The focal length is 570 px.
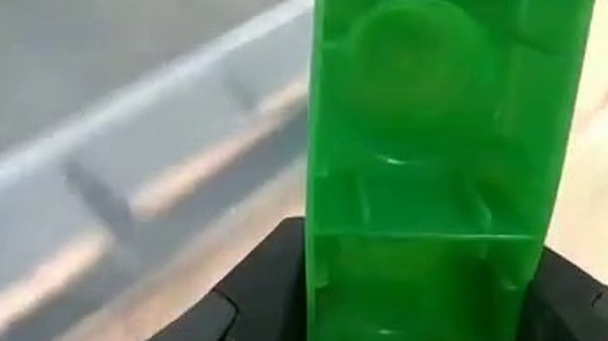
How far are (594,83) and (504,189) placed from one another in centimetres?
30.9

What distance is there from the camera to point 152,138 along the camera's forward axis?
233 millimetres

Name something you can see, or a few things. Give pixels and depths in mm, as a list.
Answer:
- green block (440, 92): 74 mm

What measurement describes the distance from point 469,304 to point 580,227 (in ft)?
0.884

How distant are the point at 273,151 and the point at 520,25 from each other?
0.922ft

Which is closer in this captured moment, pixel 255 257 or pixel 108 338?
pixel 255 257

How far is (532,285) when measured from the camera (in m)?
0.076

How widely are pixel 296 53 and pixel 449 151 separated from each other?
0.527 ft

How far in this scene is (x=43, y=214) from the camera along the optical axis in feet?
0.805

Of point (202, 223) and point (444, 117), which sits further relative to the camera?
point (202, 223)

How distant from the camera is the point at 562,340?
66 mm

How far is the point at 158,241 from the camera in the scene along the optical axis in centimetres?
33.6

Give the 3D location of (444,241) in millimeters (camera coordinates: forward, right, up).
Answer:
(77, 19, -10)

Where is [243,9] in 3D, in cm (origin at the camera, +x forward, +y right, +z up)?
(146.0, -15.3, 41.1)

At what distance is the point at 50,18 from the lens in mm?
1548

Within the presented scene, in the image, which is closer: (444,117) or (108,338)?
(444,117)

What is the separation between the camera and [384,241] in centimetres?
7.8

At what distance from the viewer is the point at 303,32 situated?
0.221 m
